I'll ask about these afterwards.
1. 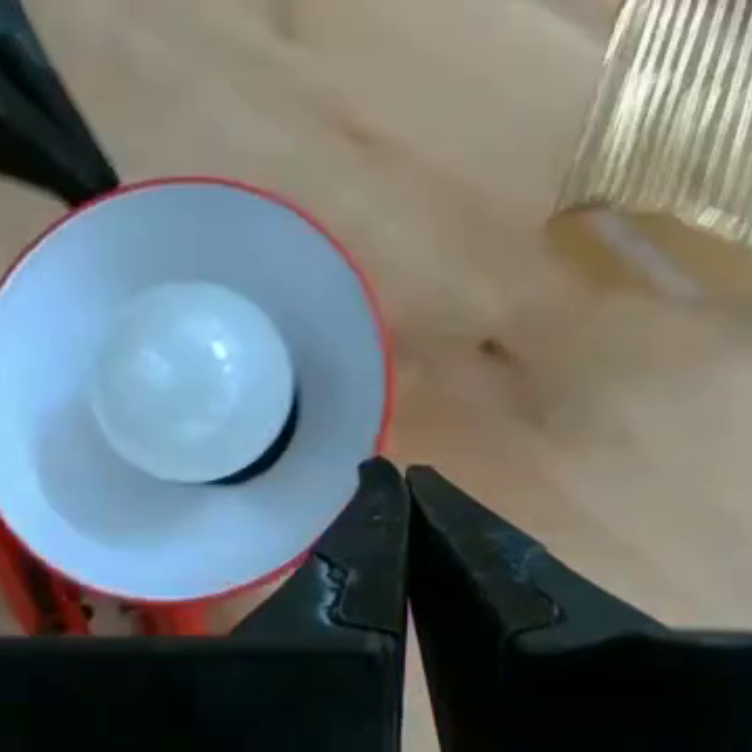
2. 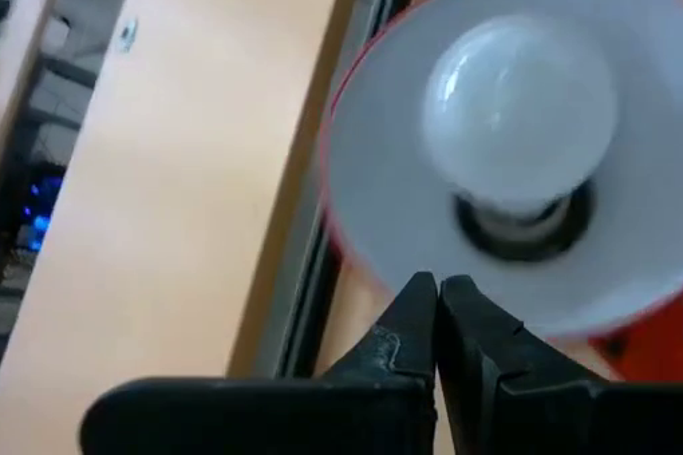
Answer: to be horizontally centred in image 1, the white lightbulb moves right.
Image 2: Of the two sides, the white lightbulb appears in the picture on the right.
